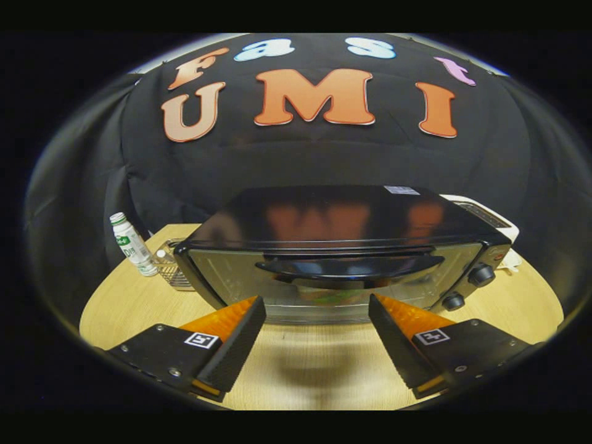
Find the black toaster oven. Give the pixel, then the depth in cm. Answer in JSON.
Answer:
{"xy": [341, 253], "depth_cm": 15.6}

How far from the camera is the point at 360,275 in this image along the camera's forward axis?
13.8cm

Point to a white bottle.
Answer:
(132,244)

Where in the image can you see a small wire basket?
(174, 271)

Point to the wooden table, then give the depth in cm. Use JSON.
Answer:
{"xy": [311, 364], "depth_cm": 21.4}

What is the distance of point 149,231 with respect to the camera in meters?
0.785

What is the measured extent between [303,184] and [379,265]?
0.519m

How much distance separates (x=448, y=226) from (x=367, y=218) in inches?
3.69

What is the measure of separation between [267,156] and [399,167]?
1.373ft

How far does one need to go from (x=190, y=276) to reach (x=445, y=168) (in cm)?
76.5

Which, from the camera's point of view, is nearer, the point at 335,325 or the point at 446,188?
the point at 335,325

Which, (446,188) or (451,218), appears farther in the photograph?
(446,188)

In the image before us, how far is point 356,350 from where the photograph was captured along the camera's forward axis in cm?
22.7

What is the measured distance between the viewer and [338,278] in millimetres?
140

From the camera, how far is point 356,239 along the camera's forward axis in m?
0.169

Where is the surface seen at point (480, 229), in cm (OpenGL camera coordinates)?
(20.4, -0.7, -15.5)

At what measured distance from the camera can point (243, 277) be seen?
18.9 cm

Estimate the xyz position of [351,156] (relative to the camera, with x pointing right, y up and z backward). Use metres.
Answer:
(0.164, 0.228, -0.566)

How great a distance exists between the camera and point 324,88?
0.466 m

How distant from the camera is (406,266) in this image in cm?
14.2

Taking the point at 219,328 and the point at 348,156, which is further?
the point at 348,156
